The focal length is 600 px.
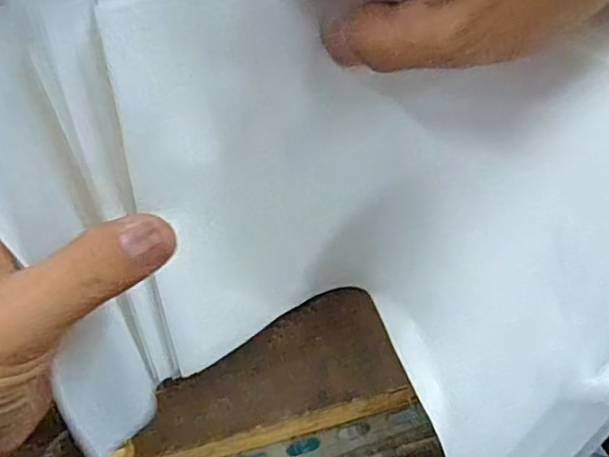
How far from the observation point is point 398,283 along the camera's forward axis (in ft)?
0.99

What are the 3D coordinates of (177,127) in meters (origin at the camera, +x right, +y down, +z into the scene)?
(-0.045, -0.036, 0.220)

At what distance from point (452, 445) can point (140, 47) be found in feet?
0.65

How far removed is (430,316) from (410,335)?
0.052 ft

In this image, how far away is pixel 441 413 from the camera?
0.864 feet

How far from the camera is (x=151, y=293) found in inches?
10.08

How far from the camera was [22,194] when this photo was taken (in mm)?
213

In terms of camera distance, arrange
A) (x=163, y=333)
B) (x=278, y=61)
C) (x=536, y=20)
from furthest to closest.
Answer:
(x=163, y=333)
(x=278, y=61)
(x=536, y=20)

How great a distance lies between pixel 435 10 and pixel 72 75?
0.370 ft

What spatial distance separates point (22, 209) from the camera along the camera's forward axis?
21.5cm

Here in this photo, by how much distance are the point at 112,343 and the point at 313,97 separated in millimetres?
128

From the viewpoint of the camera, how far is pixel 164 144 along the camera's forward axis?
22.1 centimetres

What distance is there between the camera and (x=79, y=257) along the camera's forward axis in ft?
0.64

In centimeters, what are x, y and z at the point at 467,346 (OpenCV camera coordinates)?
(7.3, 5.3, 25.9)

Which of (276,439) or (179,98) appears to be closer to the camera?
(179,98)

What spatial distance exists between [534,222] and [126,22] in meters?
0.16

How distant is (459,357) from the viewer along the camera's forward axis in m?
0.26

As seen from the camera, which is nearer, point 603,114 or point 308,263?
point 603,114

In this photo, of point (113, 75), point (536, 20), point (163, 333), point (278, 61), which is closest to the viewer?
point (536, 20)

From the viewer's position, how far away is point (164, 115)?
0.703ft

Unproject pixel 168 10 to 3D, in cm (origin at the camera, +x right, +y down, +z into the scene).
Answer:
(-4.1, -6.8, 19.3)

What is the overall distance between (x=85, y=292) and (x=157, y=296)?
6.4 centimetres

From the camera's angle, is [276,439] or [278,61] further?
[276,439]
